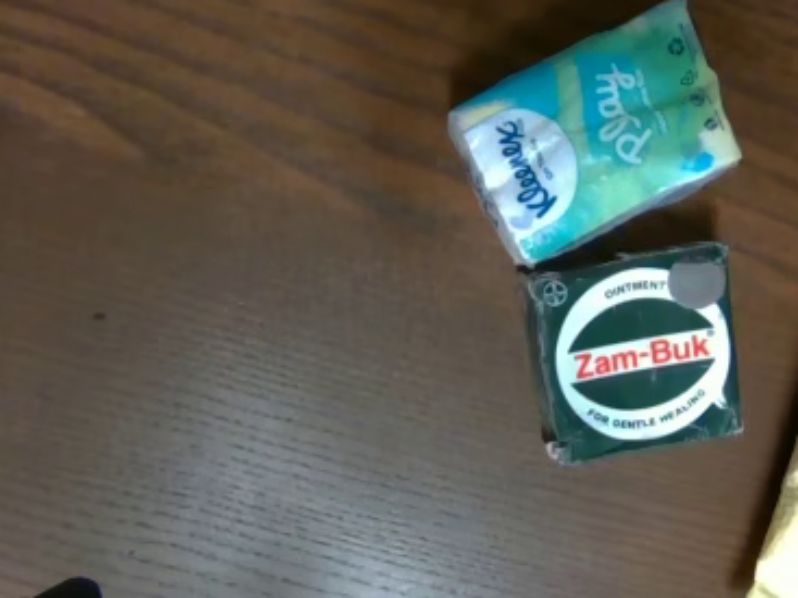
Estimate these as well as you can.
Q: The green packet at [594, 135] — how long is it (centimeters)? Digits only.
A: 7.7
